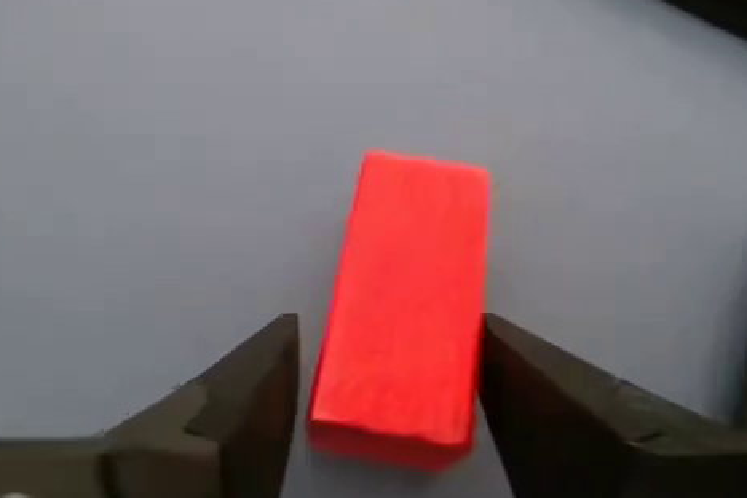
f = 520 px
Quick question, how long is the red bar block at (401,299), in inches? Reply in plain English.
The longest visible dimension of the red bar block at (401,299) is 2.5 inches.

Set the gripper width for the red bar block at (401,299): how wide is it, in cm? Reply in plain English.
The span of the red bar block at (401,299) from edge to edge is 2.9 centimeters.

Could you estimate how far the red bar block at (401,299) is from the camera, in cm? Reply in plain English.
The depth of the red bar block at (401,299) is 10.0 centimeters.

